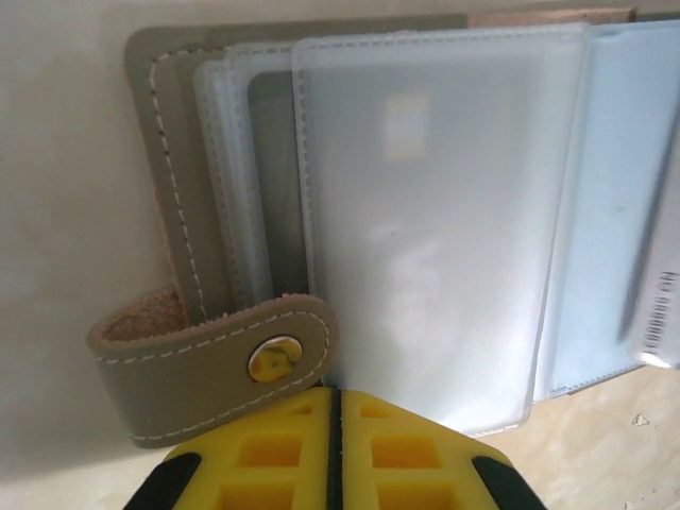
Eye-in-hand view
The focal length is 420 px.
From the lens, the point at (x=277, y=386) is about 3 inches away.
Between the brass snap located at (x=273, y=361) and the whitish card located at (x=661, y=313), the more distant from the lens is the whitish card.
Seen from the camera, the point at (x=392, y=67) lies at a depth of 3 inches.
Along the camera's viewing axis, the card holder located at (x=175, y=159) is 3 inches out.
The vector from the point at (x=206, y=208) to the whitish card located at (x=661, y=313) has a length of 5 inches.
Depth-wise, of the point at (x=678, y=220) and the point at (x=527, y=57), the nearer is the point at (x=527, y=57).
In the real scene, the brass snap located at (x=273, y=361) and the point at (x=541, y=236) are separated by 3 inches, point to point.
